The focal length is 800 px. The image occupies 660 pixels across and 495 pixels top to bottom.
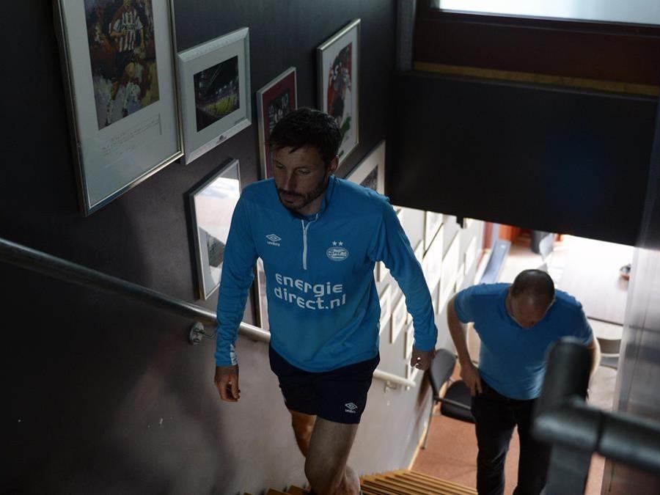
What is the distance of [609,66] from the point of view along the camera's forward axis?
4.91 meters

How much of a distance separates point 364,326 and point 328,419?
1.19ft

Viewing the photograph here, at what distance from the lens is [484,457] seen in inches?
172

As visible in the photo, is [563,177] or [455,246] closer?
[563,177]

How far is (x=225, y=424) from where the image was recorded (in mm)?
3488

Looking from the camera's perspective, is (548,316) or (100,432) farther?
(548,316)

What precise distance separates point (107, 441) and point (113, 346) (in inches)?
12.3

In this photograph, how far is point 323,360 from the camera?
273cm

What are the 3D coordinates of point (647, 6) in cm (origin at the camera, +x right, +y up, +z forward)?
(185, 140, 475)

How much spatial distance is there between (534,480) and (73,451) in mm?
2613

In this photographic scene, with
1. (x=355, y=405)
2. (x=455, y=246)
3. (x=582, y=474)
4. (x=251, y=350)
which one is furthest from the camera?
(x=455, y=246)

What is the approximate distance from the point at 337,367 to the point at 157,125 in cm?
102

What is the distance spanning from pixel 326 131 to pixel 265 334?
1.10m

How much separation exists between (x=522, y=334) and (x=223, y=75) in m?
1.87

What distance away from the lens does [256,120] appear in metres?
3.47

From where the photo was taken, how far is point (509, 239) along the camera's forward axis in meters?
12.0

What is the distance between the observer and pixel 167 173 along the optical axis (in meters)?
2.80

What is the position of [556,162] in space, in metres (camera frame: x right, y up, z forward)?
(1.46, 0.55, 5.23)

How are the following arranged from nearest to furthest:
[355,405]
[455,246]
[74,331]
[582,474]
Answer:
[582,474] → [74,331] → [355,405] → [455,246]

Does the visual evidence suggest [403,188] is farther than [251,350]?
Yes

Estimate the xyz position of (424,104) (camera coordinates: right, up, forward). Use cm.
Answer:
(63, 95, 535)

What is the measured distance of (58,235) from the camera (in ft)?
7.28

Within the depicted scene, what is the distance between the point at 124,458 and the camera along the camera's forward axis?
270cm
